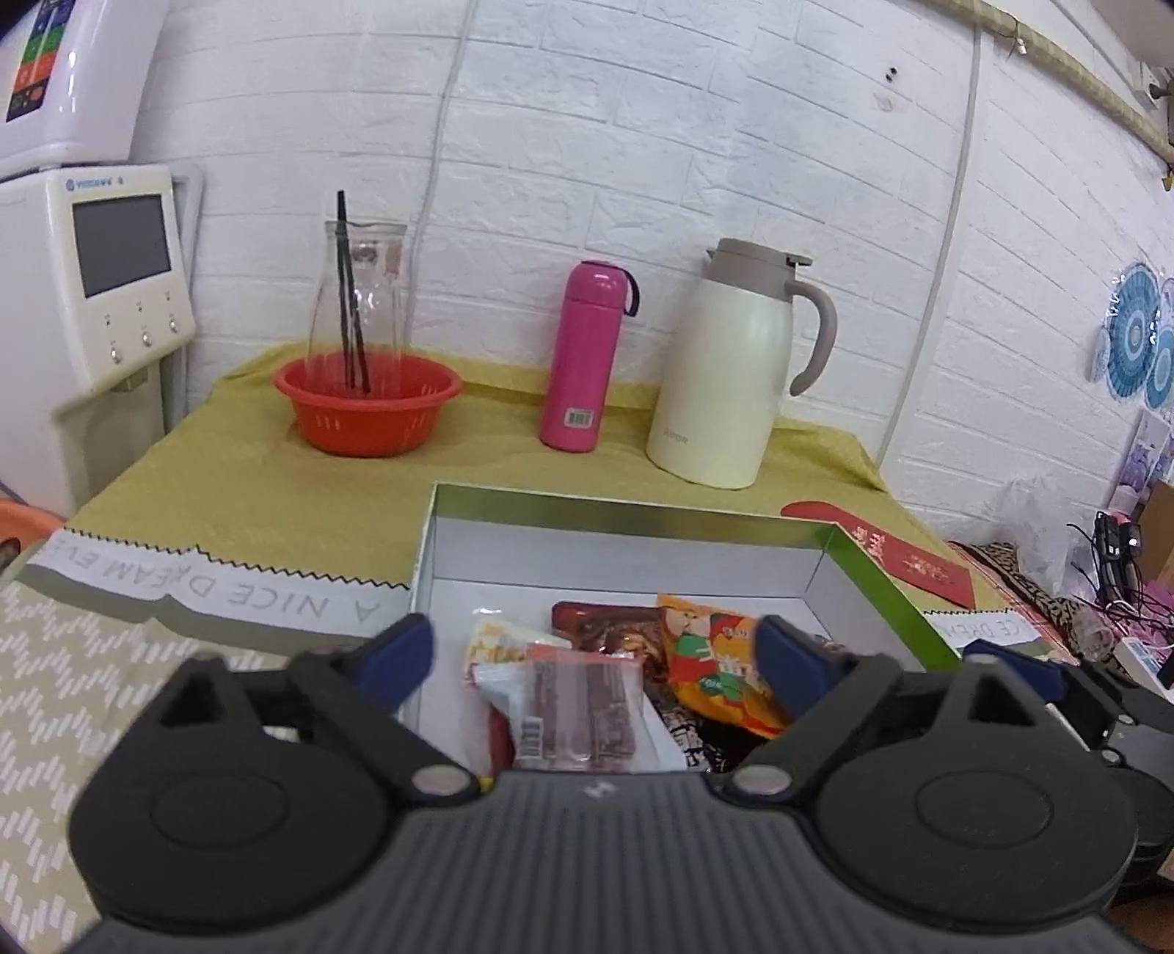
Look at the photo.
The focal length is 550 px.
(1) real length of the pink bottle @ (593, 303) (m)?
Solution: That's around 0.199 m.
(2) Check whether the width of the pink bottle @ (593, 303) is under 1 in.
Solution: No
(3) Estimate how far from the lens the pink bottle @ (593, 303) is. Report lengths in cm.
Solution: That's 51.8 cm.
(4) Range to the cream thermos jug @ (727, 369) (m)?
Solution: Somewhere near 0.530 m.
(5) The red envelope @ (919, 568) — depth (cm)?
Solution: It's 48.7 cm away.
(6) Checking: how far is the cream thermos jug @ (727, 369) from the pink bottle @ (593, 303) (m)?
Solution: Close to 0.149 m.
